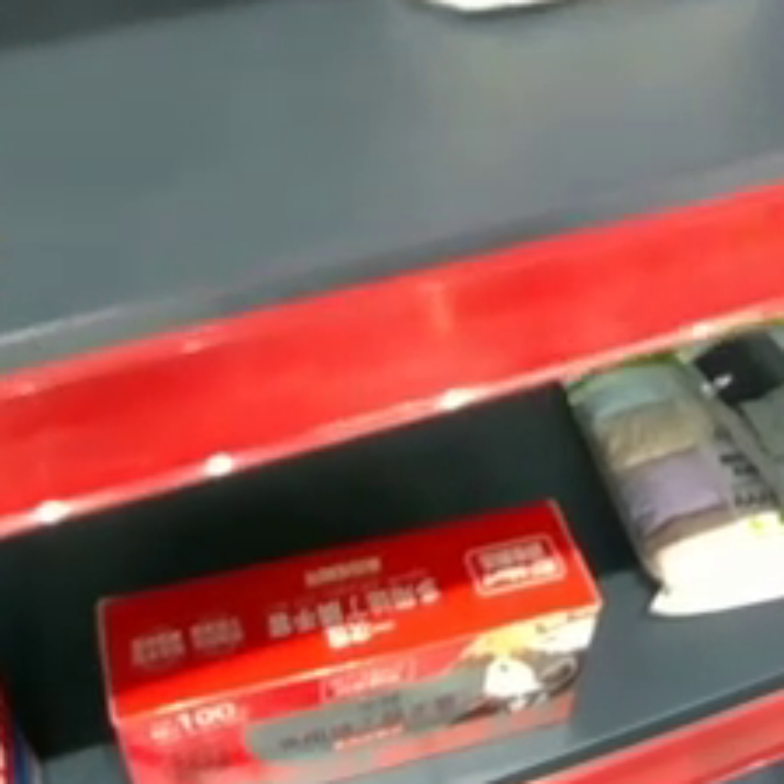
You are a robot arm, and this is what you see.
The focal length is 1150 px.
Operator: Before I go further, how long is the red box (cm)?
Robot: 23.4cm
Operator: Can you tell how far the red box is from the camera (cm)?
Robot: 53.6cm
